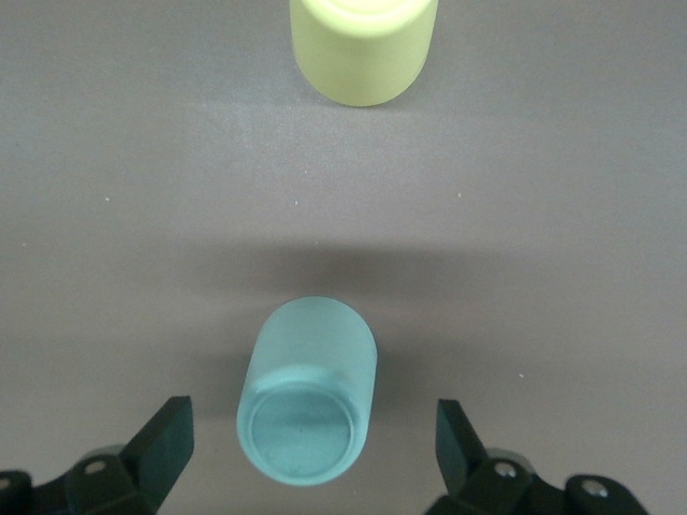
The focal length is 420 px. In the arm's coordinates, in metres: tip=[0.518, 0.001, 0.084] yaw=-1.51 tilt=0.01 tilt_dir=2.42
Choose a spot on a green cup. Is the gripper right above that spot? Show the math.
Green cup: pixel (308, 408)
Spot straight below the gripper: (320, 400)
Offset right in the image ≈ -0.005 m
Offset up in the image ≈ -0.004 m
Image right, in the arm's axes = (cos(yaw), sin(yaw)) = (cos(-1.51), sin(-1.51)) = (0.061, -0.998)
Image up, in the arm's axes = (-sin(yaw), cos(yaw)) = (0.998, 0.061)
Move = offset right × image right + offset up × image up = -0.005 × (0.061, -0.998) + (-0.004) × (0.998, 0.061) = (-0.004, 0.005) m
New position = tip + move = (0.518, 0.001) + (-0.004, 0.005) = (0.514, 0.006) m
Length of the move = √((-0.004)² + 0.005²) = 0.006 m
Lined up (within 0.02 m)? 0.006 < 0.02, so yes
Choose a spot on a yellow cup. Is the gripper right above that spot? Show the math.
Yellow cup: pixel (363, 48)
Spot straight below the gripper: (320, 400)
Offset right in the image ≈ 0.020 m
Offset up in the image ≈ 0.143 m
Image right, in the arm's axes = (cos(yaw), sin(yaw)) = (cos(-1.51), sin(-1.51)) = (0.061, -0.998)
Image up, in the arm's axes = (-sin(yaw), cos(yaw)) = (0.998, 0.061)
Move = offset right × image right + offset up × image up = 0.020 × (0.061, -0.998) + 0.143 × (0.998, 0.061) = (0.144, -0.011) m
New position = tip + move = (0.518, 0.001) + (0.144, -0.011) = (0.662, -0.010) m
Length of the move = √(0.144² + (-0.011)²) = 0.144 m
Lined up (within 0.02 m)? 0.144 ≥ 0.02, so no
